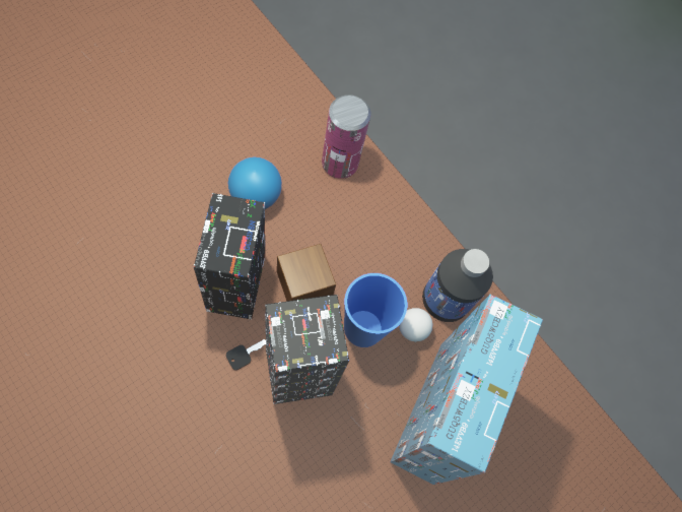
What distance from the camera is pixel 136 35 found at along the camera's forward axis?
3.333 feet

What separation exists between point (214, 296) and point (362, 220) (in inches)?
9.75

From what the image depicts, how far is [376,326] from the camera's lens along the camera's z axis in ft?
2.888

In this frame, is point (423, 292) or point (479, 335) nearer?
point (479, 335)

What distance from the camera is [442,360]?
79.6 cm

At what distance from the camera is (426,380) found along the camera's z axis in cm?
85.2

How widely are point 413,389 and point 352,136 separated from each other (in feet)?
1.081

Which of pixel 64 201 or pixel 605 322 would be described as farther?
pixel 605 322

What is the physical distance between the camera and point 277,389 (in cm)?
74.3

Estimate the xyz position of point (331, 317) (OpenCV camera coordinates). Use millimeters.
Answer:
(-10, 62, 678)

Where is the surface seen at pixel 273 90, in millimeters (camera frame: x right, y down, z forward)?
(-101, -247, 1003)

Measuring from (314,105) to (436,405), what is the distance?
51.1cm

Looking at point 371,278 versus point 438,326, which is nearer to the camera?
point 371,278

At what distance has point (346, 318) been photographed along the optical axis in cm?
79.4

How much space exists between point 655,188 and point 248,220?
4.488ft

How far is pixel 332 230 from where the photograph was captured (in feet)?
3.048

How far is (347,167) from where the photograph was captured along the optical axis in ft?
3.037
